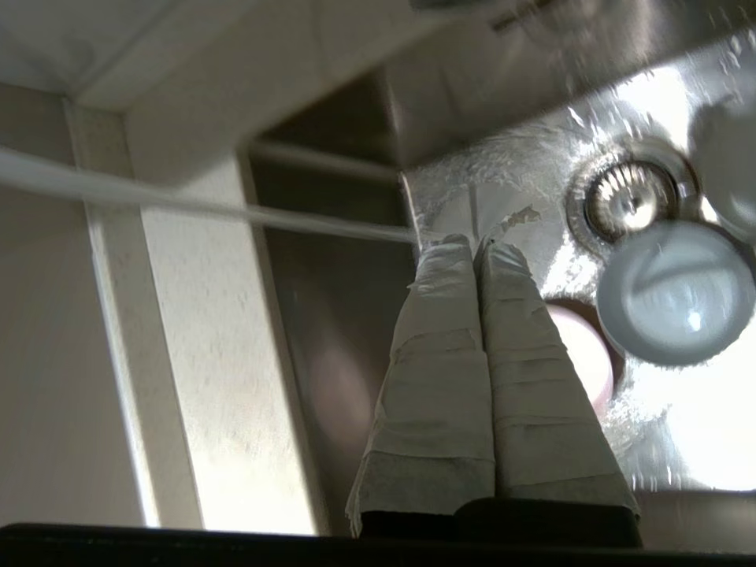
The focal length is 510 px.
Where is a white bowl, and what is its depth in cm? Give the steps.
Location: (677, 284)
Endpoints: (652, 362), (701, 225)
Size in pixels = sqrt((701 - 652)^2 + (362 - 225)^2) = 145 px
Physical size: about 12.6 cm
Depth = focal length * physical size / size in pixels = 510 * 12.6 / 145 = 44.3 cm
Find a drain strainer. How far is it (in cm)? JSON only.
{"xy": [631, 190], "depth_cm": 46.8}
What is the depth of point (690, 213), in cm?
44.1
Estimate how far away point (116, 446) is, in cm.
46.6
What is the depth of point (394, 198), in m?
0.589
